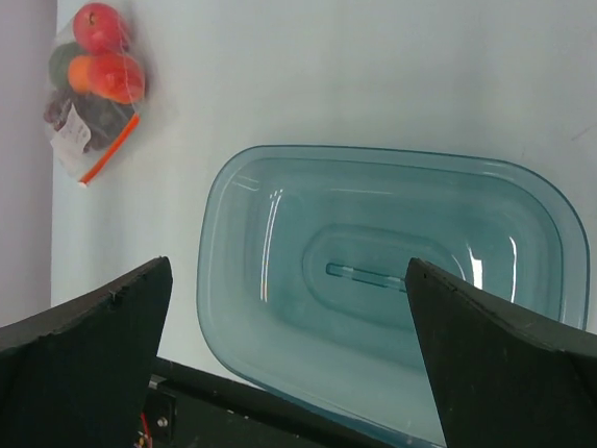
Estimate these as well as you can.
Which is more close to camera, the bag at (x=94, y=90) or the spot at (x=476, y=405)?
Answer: the spot at (x=476, y=405)
